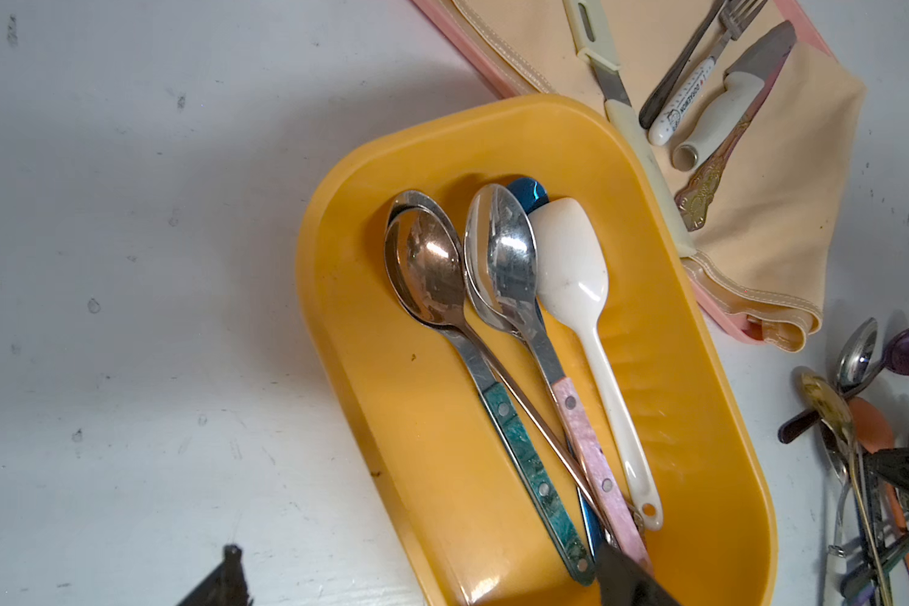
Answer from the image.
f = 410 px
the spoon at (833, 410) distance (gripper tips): 35.6 cm
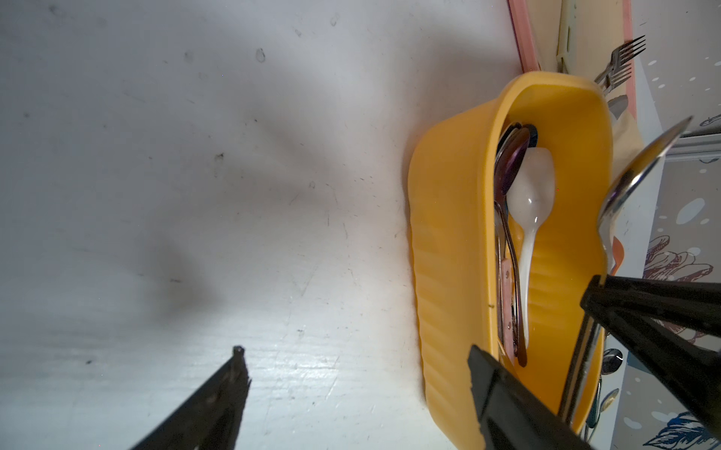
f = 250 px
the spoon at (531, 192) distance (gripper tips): 19.7 cm
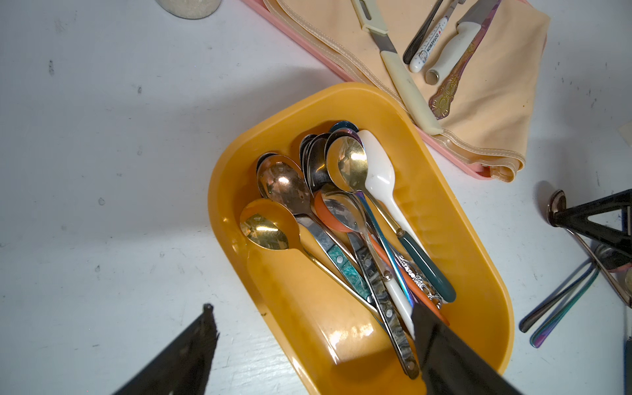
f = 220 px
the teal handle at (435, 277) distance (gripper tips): 17.0 cm
